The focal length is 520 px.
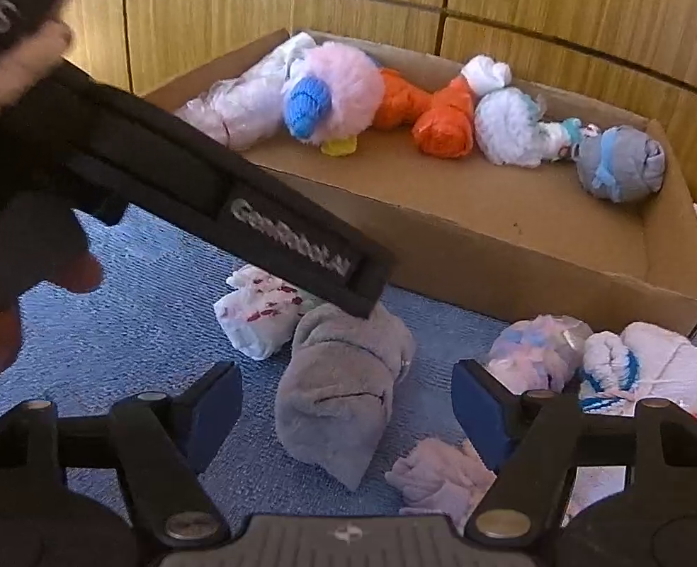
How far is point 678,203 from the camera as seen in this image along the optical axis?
0.781 feet

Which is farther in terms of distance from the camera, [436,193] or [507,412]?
[436,193]

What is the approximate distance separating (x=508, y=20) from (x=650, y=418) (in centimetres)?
32.7

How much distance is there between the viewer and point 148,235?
0.785 ft

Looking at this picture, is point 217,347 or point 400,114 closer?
point 217,347

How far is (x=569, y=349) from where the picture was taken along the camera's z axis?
0.557ft

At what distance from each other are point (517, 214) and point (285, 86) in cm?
15.7

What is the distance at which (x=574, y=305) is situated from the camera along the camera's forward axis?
201 millimetres

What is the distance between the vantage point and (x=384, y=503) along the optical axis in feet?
0.513

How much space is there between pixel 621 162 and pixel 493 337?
14.5 cm

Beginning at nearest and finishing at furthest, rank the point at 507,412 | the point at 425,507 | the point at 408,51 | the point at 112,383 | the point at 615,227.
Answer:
the point at 507,412 → the point at 425,507 → the point at 112,383 → the point at 615,227 → the point at 408,51

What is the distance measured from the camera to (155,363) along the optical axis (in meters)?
0.184

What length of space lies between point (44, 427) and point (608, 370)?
16.1 cm

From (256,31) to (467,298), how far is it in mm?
307

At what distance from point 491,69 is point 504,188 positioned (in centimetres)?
9.4

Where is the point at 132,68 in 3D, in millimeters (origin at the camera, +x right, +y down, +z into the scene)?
(-223, -218, 464)

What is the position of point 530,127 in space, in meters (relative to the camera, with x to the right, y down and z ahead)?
(0.117, -0.097, 0.304)

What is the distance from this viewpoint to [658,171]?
0.260 meters

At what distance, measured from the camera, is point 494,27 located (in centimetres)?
32.7

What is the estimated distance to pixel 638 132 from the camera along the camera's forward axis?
0.265m

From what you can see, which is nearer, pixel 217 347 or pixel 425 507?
pixel 425 507

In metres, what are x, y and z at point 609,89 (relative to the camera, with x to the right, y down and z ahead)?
(0.191, -0.137, 0.321)

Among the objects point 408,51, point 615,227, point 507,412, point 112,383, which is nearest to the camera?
point 507,412
